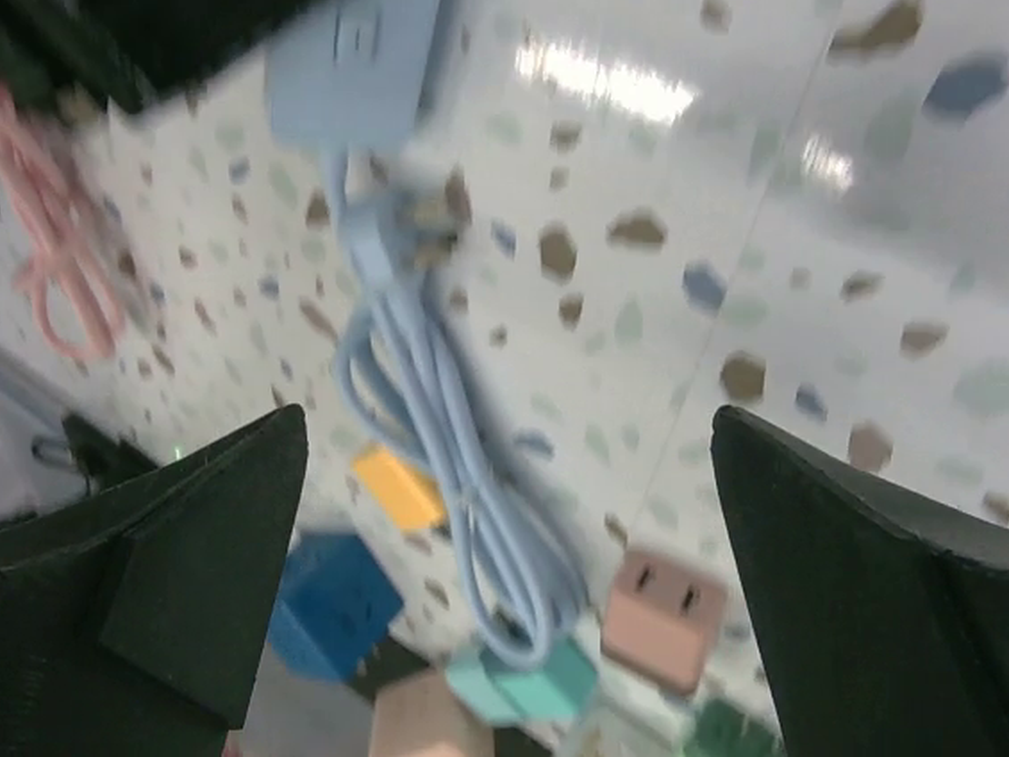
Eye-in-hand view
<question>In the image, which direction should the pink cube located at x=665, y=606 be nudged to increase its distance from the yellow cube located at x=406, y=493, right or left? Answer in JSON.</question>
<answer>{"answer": "right"}</answer>
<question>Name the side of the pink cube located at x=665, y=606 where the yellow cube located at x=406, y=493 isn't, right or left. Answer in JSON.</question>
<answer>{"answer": "right"}</answer>
